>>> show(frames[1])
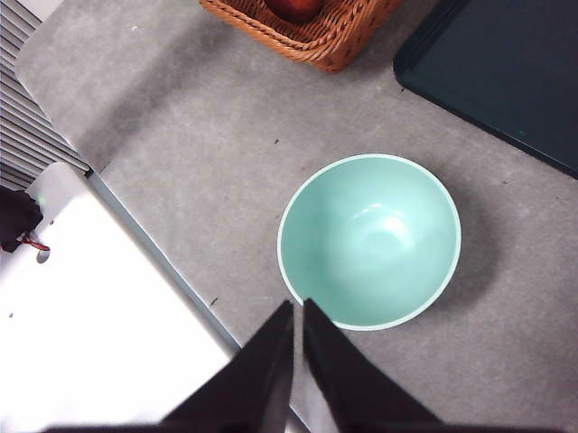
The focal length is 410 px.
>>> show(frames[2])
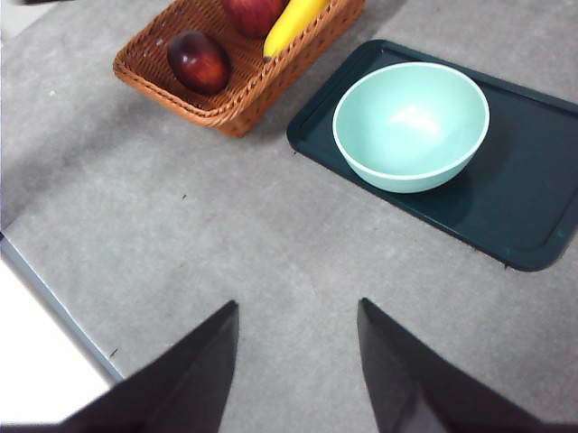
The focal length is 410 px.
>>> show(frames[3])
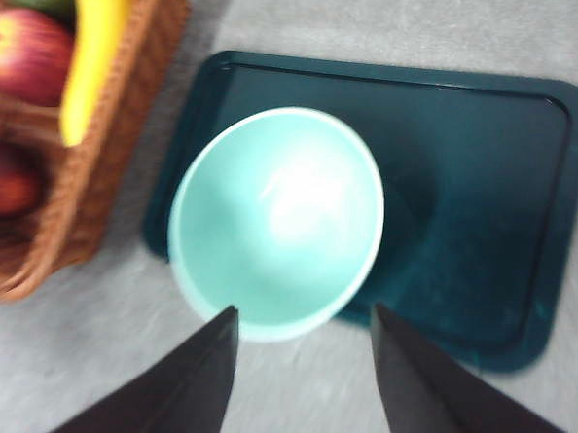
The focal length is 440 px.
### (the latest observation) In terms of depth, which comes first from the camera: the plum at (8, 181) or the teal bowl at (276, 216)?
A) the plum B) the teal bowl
B

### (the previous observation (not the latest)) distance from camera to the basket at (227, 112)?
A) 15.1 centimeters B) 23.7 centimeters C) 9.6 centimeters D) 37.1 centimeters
D

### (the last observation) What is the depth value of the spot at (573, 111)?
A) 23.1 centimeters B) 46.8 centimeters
A

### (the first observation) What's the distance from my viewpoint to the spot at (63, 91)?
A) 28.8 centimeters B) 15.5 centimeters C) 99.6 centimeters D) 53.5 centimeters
D

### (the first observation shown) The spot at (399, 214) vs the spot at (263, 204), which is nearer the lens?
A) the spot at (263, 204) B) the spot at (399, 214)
B

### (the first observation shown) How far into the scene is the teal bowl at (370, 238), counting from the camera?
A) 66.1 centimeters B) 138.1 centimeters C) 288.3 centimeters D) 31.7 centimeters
D

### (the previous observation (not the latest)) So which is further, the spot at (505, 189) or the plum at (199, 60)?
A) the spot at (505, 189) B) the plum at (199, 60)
B

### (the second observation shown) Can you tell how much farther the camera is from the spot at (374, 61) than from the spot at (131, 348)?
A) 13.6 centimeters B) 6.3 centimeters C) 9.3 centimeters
C

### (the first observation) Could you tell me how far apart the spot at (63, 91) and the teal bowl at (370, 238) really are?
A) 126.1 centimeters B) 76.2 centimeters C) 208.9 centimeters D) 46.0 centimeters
D

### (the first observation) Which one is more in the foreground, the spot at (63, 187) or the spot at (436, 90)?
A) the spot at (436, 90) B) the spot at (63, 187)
A

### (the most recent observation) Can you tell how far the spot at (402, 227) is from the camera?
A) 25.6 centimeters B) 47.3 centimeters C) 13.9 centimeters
A

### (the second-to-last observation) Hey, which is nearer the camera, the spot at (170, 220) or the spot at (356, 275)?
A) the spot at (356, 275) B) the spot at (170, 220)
A

